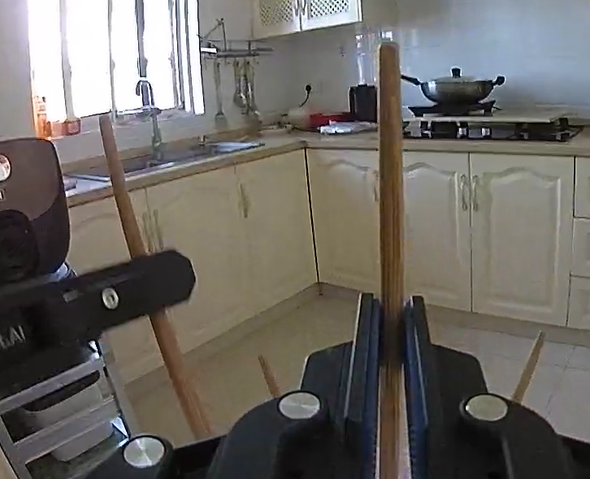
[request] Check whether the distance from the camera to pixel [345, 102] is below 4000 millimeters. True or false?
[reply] true
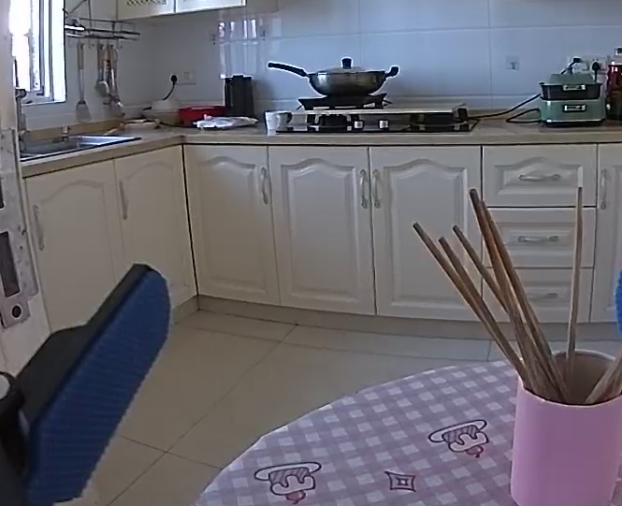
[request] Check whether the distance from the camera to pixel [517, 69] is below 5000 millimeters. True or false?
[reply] true
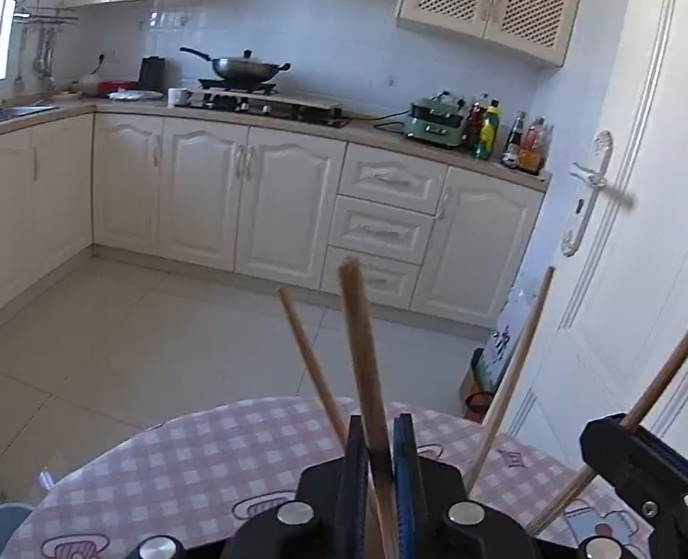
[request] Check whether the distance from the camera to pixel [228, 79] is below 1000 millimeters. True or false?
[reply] false
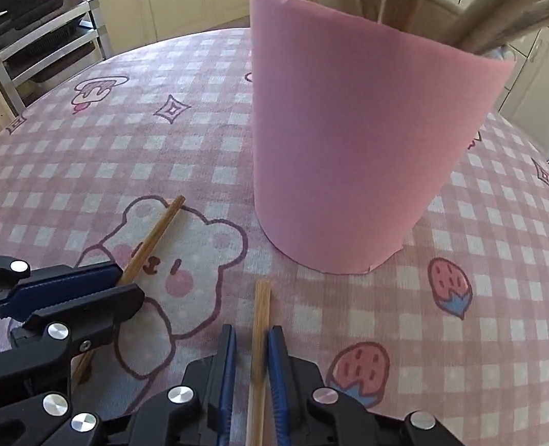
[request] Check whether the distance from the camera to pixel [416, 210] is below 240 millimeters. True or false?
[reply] true
